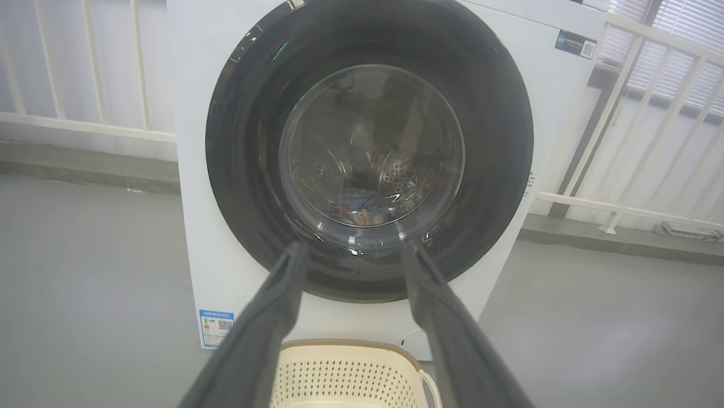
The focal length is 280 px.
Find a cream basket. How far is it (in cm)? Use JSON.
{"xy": [335, 373], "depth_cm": 50.9}
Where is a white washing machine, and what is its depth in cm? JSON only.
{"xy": [373, 109], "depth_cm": 41.5}
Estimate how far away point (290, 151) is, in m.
0.43
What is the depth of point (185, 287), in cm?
72.8
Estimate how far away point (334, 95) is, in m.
0.40
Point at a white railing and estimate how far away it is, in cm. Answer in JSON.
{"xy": [645, 33], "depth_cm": 107.9}
